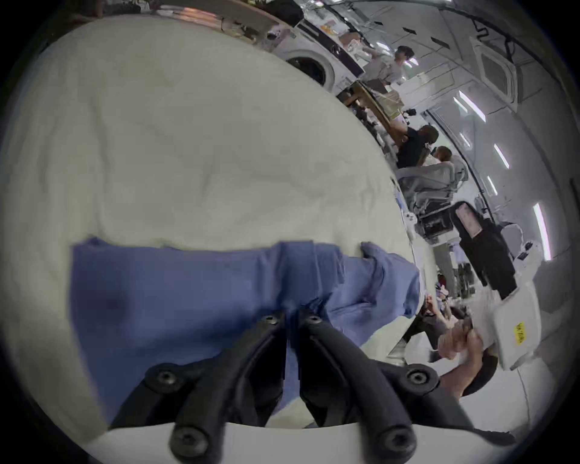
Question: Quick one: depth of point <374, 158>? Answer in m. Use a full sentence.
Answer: In this image, the depth of point <374, 158> is roughly 0.589 meters.

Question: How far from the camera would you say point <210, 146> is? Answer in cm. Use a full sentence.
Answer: From the lens, point <210, 146> is about 13.5 centimeters away.

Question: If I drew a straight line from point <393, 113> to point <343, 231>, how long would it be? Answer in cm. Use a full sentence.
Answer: The straight-line distance between point <393, 113> and point <343, 231> is 158.0 centimeters.

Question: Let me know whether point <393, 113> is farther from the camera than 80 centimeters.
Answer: yes

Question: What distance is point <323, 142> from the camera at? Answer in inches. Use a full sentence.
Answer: Along the camera's viewing axis, point <323, 142> is 11.7 inches out.

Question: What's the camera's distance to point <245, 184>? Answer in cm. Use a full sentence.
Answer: In camera coordinates, point <245, 184> has a depth of 14.9 centimeters.

